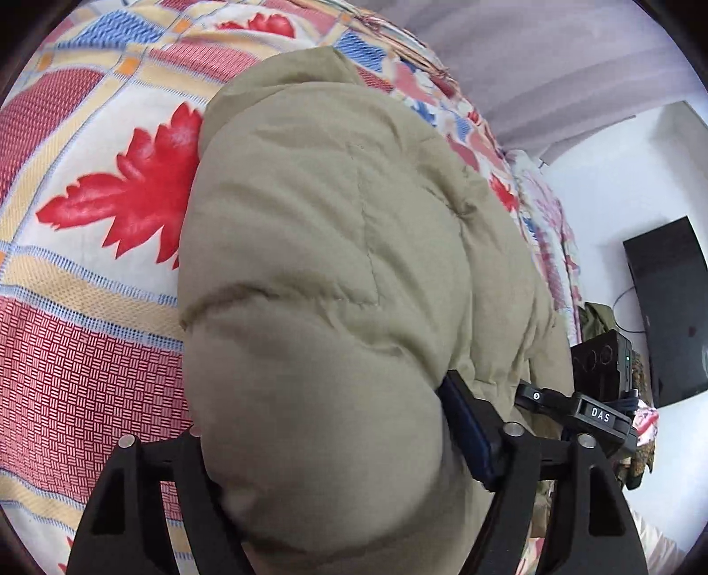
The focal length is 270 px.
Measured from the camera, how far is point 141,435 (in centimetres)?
9.5

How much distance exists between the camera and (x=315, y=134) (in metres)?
0.08

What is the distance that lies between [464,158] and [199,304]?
56.2 cm

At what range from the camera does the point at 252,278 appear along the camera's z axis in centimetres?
6.8

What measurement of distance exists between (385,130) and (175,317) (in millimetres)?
143

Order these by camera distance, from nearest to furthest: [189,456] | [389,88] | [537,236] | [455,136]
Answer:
[189,456], [389,88], [455,136], [537,236]

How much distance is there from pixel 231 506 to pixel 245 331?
0.05 metres

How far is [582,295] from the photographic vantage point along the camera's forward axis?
74.1 centimetres

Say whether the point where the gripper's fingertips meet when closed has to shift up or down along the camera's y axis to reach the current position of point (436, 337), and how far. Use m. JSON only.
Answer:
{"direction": "up", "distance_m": 0.024}

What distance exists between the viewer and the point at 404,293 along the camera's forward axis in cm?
8.0

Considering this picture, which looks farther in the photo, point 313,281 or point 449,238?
point 449,238

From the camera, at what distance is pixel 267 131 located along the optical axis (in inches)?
3.21

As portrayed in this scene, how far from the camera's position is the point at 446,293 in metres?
0.09

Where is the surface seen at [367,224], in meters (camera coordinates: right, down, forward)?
(0.003, -0.023, 0.080)

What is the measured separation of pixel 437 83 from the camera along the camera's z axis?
20.31 inches

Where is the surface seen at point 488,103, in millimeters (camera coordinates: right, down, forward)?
(487, -734, 720)

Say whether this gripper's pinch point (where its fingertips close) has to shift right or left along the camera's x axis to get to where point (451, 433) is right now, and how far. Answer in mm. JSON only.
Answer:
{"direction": "right", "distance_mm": 32}

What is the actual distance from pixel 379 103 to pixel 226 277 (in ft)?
0.32

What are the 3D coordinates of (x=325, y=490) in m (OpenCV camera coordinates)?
(-0.007, 0.045, 0.054)

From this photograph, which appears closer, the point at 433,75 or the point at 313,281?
the point at 313,281

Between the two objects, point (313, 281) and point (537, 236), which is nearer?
point (313, 281)

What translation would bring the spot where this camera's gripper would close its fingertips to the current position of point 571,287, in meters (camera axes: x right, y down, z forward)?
(0.727, -0.086, 0.583)

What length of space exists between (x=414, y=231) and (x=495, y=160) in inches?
29.23

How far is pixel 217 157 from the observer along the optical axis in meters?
0.09

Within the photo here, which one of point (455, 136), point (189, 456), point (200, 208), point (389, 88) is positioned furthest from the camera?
point (455, 136)

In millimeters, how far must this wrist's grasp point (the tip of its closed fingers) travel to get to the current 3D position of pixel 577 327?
857
